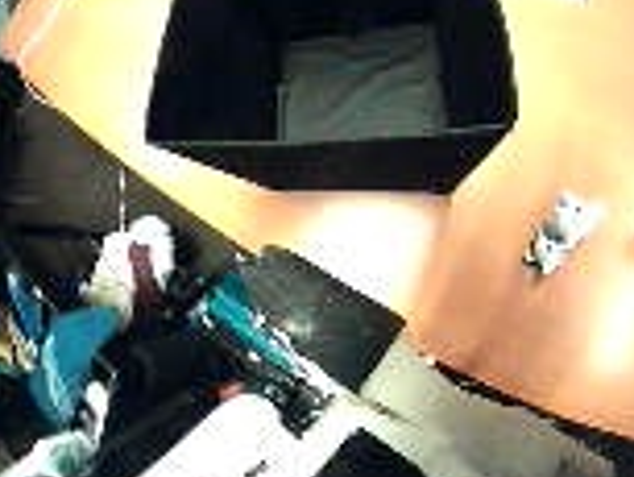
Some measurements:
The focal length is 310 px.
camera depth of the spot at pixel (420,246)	45.3 centimeters
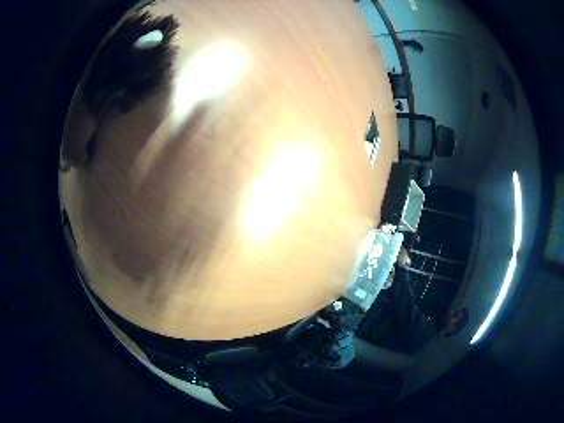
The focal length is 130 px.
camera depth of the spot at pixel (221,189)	12.6 centimeters
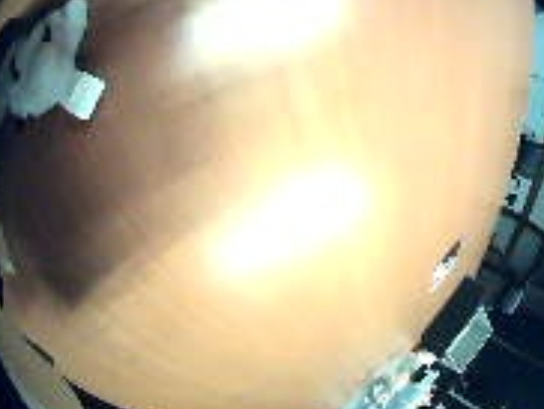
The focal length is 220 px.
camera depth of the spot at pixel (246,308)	23.5 centimeters
